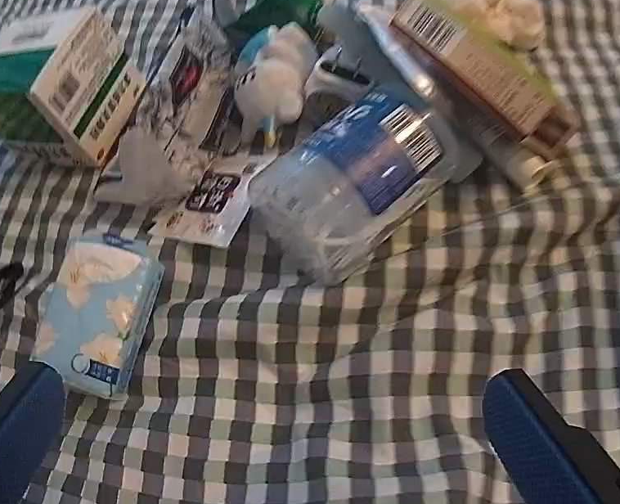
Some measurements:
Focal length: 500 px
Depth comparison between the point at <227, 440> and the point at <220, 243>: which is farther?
point at <220, 243>
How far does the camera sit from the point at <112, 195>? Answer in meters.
0.265
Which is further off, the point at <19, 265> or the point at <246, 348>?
point at <19, 265>
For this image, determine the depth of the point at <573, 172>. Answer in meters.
0.258
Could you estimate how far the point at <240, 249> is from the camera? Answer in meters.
0.259
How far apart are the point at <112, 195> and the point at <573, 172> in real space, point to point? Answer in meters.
0.261
